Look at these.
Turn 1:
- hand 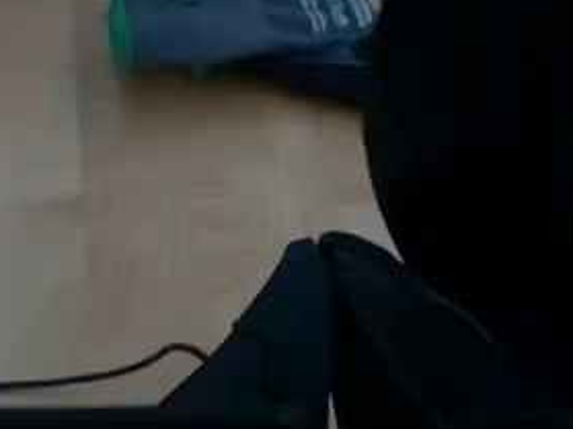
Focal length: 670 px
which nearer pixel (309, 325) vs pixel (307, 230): Pixel (309, 325)
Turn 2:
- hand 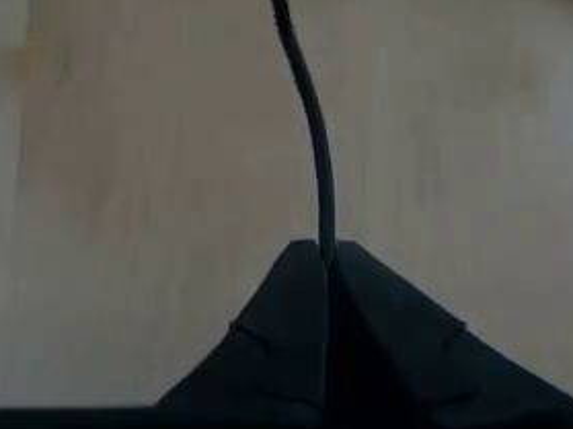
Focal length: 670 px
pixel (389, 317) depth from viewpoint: 79 mm
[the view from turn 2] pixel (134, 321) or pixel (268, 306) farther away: Pixel (134, 321)
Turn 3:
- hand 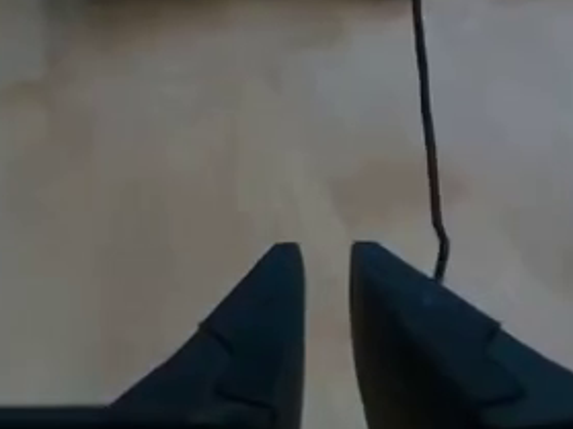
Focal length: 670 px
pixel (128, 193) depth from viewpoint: 222 mm
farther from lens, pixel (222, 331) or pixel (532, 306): Pixel (532, 306)
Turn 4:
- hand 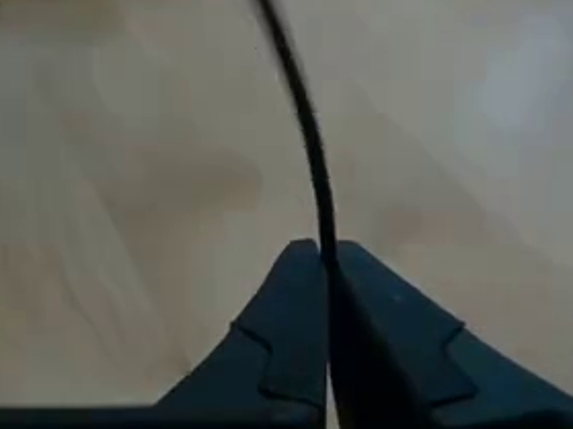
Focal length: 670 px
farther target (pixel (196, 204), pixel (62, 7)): Pixel (62, 7)
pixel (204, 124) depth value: 196 mm
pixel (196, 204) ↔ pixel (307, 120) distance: 41 mm
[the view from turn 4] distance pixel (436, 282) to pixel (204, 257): 56 mm
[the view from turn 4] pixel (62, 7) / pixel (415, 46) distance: 127 mm
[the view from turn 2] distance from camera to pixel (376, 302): 83 mm
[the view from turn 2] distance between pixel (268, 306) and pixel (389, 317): 14 mm
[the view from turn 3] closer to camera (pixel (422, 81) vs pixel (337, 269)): Pixel (337, 269)
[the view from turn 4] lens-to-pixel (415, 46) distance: 208 mm
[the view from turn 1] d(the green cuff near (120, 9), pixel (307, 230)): 137 mm
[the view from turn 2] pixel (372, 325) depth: 78 mm
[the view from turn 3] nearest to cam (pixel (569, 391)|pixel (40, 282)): Pixel (569, 391)
